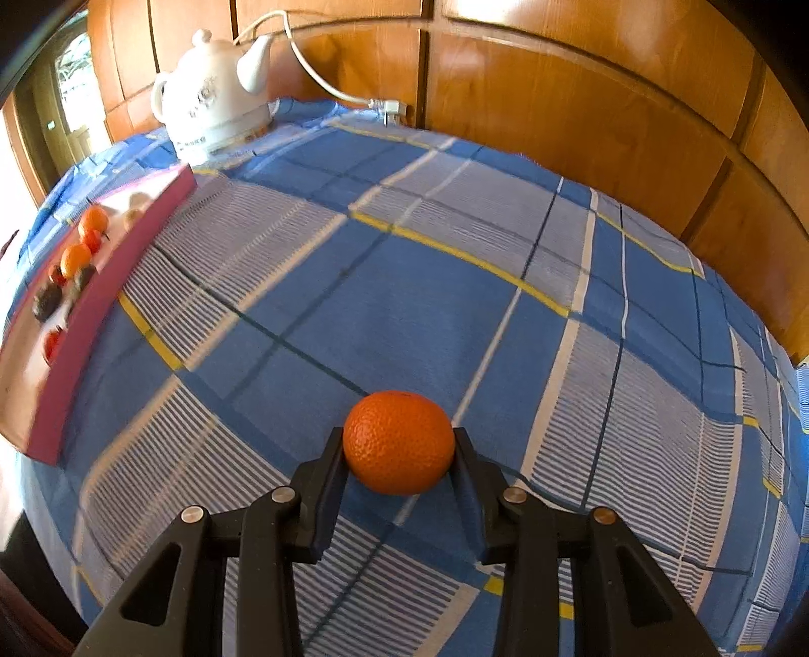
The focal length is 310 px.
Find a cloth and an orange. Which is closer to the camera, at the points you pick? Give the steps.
Cloth: at (344, 259), depth ≈ 18.9 cm
Orange: at (397, 436), depth ≈ 9.3 cm
Comparison: 9.3 < 18.9
Answer: orange
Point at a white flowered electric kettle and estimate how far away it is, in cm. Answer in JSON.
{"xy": [215, 119], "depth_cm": 24.9}
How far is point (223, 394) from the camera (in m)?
0.137
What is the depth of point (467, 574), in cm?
10.1
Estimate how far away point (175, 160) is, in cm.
30.5
